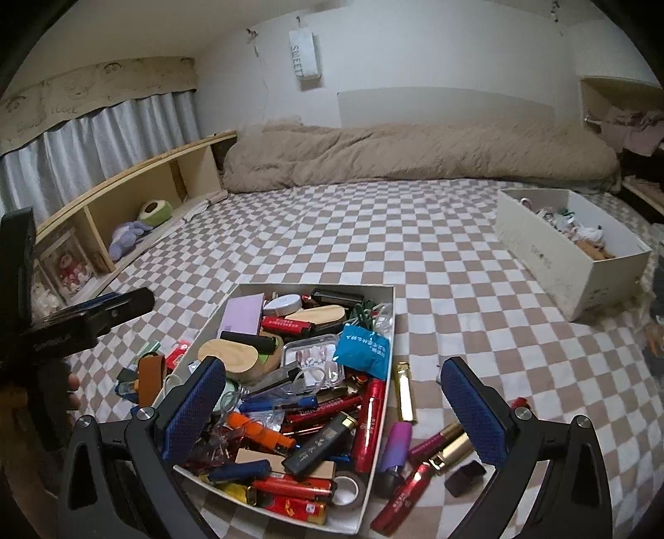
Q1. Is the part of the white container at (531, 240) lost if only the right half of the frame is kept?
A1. No

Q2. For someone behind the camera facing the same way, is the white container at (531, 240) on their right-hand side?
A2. Yes

